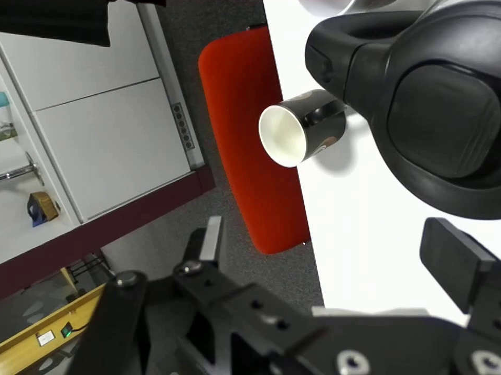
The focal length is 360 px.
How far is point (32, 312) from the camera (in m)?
5.047
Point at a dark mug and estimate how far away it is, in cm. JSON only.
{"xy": [313, 123], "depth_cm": 45.9}
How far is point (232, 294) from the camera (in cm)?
9.8
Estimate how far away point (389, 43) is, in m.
0.206
